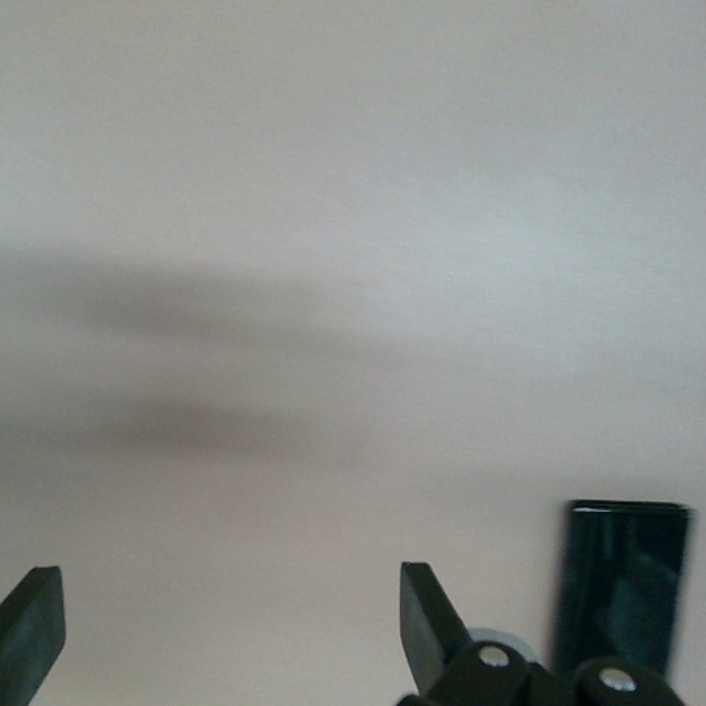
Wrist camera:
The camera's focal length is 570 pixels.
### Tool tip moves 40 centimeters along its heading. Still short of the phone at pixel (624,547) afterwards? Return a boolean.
false

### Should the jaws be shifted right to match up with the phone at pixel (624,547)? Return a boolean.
true

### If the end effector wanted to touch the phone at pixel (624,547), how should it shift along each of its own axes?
22.5 centimeters to the right, 6.8 centimeters down and 17.4 centimeters forward

